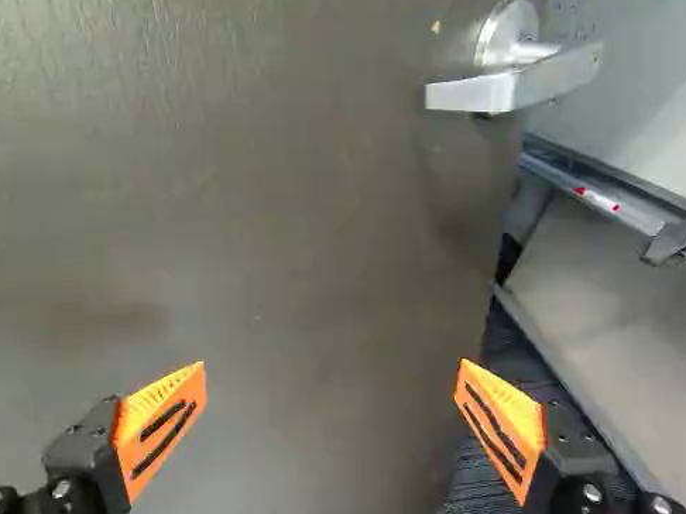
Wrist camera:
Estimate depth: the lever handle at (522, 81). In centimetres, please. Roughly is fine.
The lever handle at (522, 81) sits 20 centimetres from the camera.
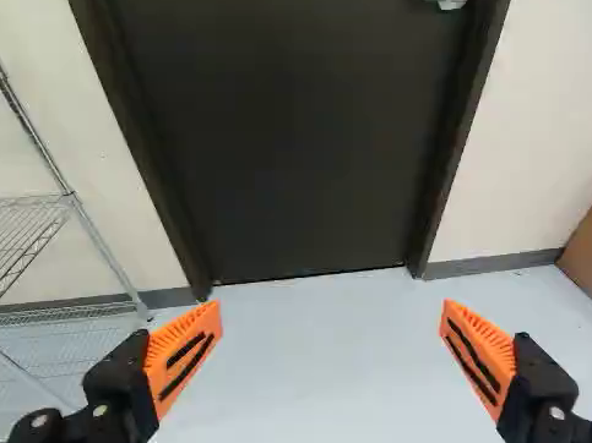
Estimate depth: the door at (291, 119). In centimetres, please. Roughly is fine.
The door at (291, 119) sits 92 centimetres from the camera.
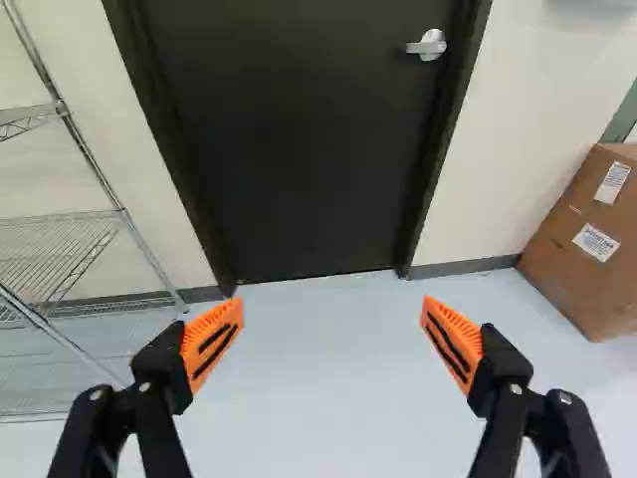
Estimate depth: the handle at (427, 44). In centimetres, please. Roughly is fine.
The handle at (427, 44) sits 67 centimetres from the camera.
